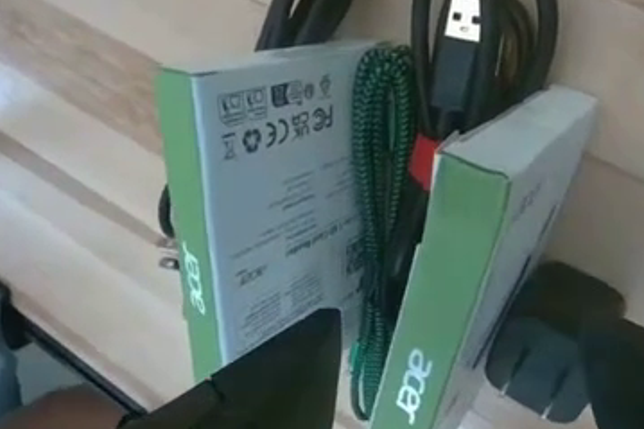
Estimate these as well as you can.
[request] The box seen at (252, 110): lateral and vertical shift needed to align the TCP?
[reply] 5.1 cm to the left and 3.1 cm up.
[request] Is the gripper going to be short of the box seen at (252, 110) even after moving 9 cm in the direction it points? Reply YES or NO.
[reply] NO.
